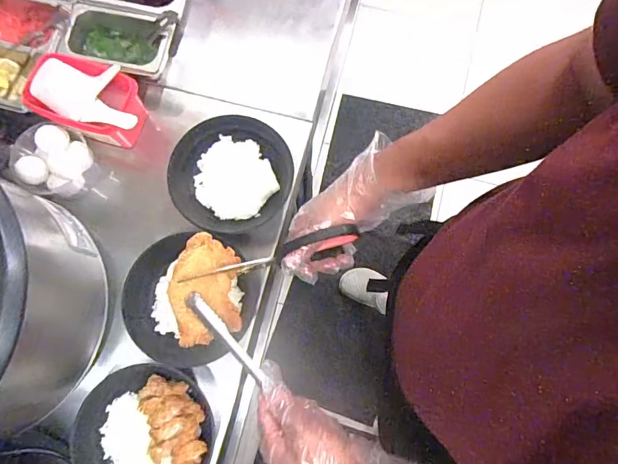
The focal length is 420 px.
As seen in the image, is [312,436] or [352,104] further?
[352,104]

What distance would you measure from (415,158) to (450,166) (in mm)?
38

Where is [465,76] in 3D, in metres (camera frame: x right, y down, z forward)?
(0.848, -0.845, 2.300)

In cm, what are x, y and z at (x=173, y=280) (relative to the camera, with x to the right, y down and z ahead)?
(-15.8, 5.6, 49.6)

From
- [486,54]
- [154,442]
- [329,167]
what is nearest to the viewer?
[154,442]

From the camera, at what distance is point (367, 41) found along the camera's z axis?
2247mm

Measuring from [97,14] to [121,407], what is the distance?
2.083ft

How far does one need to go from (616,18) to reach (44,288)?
2.287 ft

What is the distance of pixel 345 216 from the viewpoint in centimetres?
45.9

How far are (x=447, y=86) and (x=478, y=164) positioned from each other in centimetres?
209.4

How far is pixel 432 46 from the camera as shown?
89.20 inches

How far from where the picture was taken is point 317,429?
0.411 meters

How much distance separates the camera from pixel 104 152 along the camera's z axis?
75.5 cm

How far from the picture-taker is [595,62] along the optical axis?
1.124ft

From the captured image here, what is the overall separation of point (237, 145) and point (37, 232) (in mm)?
308

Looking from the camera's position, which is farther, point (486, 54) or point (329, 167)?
point (486, 54)

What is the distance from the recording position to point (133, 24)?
0.745m

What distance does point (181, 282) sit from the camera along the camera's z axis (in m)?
0.494

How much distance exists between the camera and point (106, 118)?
634 millimetres

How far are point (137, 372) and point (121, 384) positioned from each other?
2.7 cm

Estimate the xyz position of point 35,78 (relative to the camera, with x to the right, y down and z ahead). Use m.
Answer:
(-0.411, -0.231, 0.639)

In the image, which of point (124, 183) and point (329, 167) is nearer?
point (124, 183)

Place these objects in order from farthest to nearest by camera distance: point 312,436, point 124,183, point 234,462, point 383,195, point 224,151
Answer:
point 234,462 → point 124,183 → point 224,151 → point 383,195 → point 312,436
